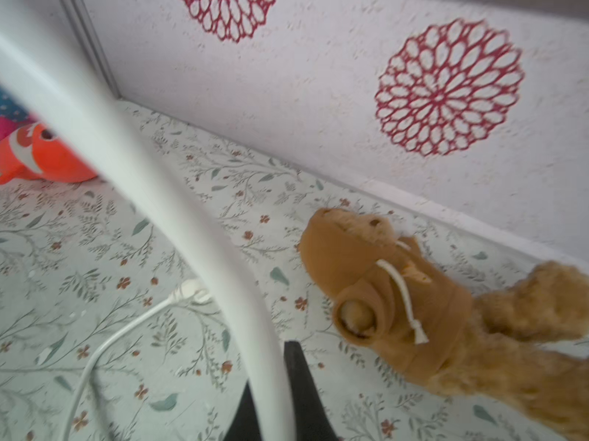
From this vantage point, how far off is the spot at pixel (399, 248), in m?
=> 0.302
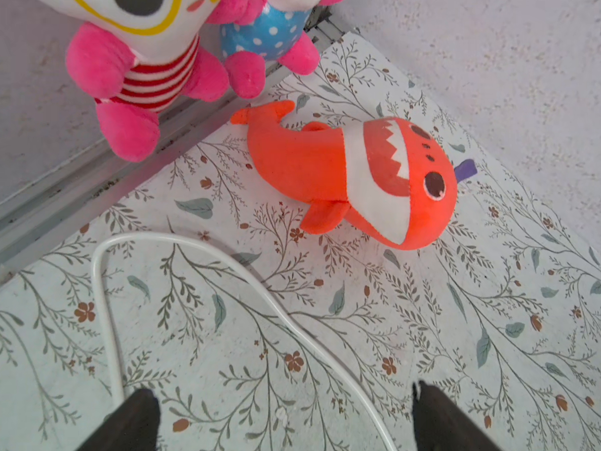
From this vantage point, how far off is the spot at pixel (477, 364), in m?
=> 0.332
